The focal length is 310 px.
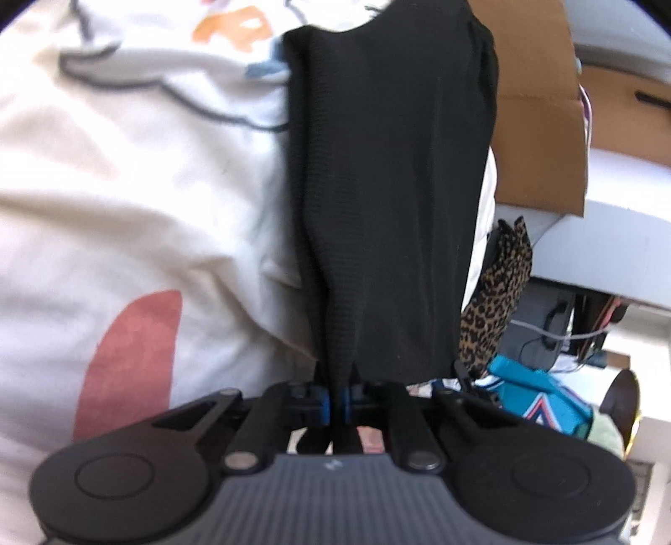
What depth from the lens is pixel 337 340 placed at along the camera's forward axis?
12.5 centimetres

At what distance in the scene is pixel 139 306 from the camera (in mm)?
100

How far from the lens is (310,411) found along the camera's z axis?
0.099 metres

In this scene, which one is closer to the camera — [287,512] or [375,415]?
[287,512]

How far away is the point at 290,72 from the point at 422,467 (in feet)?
0.511

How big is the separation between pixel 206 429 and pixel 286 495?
0.029 metres

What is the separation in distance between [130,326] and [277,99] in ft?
0.388

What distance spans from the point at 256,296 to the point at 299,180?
56mm

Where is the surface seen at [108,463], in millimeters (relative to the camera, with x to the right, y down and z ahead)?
(-49, 38, 45)

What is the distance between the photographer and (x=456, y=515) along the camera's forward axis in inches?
1.59

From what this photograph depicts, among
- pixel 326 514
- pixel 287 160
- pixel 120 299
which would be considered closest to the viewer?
pixel 326 514

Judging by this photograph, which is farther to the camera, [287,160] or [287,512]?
[287,160]

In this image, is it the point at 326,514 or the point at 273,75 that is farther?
the point at 273,75

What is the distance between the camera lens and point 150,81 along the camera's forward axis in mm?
82

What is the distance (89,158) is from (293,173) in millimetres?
89

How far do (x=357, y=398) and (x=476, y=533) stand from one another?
2.75 inches

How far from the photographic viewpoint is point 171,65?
83 mm

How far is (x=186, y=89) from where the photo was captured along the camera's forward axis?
3.68 inches

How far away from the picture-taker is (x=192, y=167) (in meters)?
0.108

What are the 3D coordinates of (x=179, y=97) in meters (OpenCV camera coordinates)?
(-0.060, -0.076, 0.093)

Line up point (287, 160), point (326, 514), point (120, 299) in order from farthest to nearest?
point (287, 160), point (120, 299), point (326, 514)

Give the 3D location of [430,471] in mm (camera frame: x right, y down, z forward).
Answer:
(20, 38, 53)

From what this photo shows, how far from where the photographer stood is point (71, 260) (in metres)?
0.076
